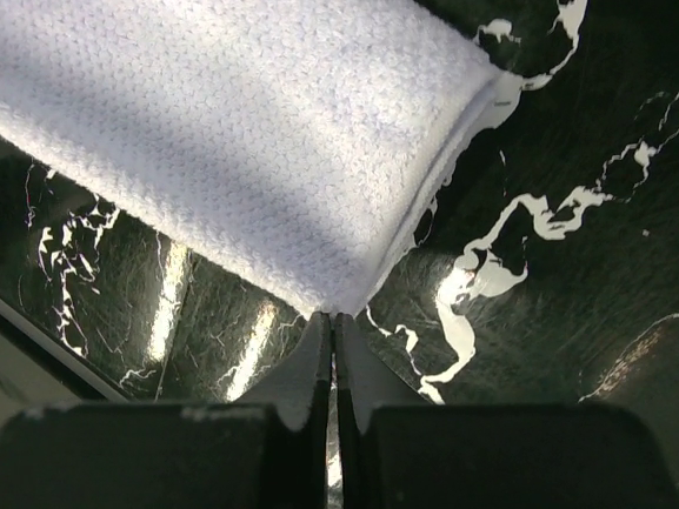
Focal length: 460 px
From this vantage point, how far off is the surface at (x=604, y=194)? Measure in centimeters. It's roughly 14.2 cm from the lens.
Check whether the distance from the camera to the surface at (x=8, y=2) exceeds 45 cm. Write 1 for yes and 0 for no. 0
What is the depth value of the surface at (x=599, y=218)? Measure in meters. 0.145 m, roughly.
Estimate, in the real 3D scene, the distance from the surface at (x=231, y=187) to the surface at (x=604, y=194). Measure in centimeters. I'd say 13.0 cm.
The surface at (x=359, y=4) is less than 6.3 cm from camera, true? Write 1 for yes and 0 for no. 0
